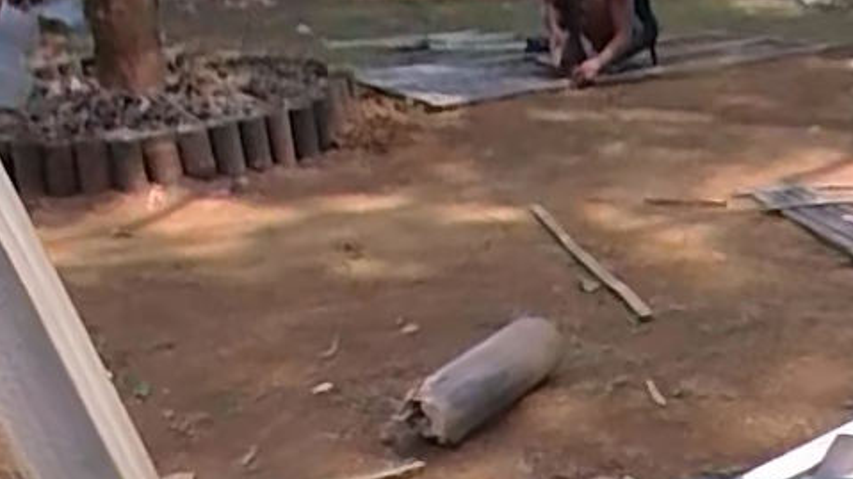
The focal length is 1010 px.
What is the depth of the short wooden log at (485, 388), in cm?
157.1
